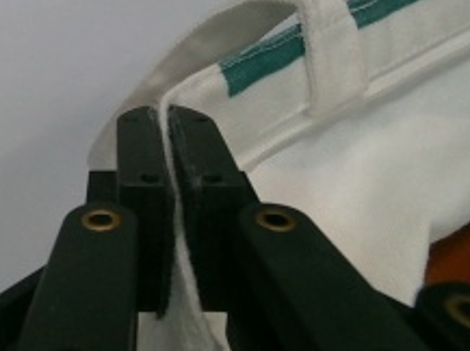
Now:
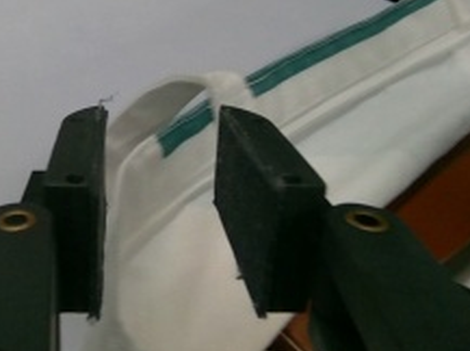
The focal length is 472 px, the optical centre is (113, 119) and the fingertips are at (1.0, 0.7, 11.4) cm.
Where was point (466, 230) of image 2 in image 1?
out of view
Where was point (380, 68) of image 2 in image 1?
out of view
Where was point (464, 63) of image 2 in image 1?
out of view
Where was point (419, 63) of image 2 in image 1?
out of view
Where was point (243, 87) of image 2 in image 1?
[345, 14]
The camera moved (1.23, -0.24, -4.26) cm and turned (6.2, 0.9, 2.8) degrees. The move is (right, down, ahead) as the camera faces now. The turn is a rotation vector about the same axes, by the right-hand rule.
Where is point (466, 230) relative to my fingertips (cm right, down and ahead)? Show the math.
Match in image 1: out of view, so can't triangulate
Depth ≈ 20.3 cm
Right of the camera ≈ 15.4 cm
Down from the camera ≈ 4.9 cm
From the fingertips = (right, down, depth) - fingertips = (15.4, 4.9, 20.3) - (1.0, 0.7, 11.4) = (14.4, 4.2, 8.9) cm
Would the fingertips close on that exact spot? no
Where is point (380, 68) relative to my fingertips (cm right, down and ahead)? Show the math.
Match in image 1: out of view, so can't triangulate
Depth ≈ 23.9 cm
Right of the camera = (x - centre x) * depth / focal length = (380 - 113) * 23.9 / 472 = 13.5 cm
Down from the camera = (y - centre y) * depth / focal length = (68 - 119) * 23.9 / 472 = -2.6 cm
From the fingertips = (right, down, depth) - fingertips = (13.5, -2.6, 23.9) - (1.0, 0.7, 11.4) = (12.5, -3.3, 12.5) cm
Would the fingertips close on that exact spot? no
